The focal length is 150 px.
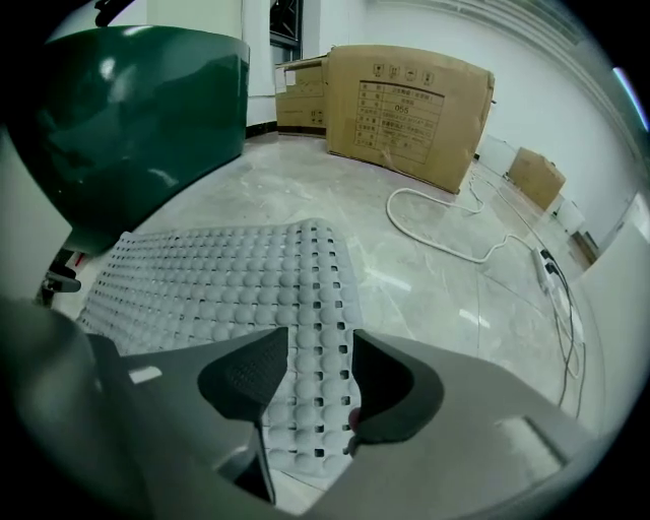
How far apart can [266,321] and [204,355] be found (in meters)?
0.14

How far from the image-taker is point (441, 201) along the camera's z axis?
0.39 m

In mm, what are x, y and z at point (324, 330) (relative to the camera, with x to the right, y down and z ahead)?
(2, 88, 176)

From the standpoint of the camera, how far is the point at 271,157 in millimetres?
577

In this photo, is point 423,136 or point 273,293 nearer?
point 273,293

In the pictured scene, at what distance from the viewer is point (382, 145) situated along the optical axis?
47.1 cm

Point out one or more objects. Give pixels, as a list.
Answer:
- dark green bathtub (132,113)

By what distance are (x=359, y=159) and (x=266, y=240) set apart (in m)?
0.53

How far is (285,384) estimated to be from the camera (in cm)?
13.7

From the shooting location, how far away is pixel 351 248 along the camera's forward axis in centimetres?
26.5

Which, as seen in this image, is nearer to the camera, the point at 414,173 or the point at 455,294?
the point at 455,294

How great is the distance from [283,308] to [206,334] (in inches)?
4.41

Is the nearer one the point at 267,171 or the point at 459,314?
the point at 459,314

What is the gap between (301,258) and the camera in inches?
9.48

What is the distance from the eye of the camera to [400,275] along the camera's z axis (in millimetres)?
232

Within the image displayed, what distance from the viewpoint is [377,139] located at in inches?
18.26

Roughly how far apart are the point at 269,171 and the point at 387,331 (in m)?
0.56

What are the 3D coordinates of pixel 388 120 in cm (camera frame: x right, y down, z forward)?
(22.2, -46.8, 39.5)
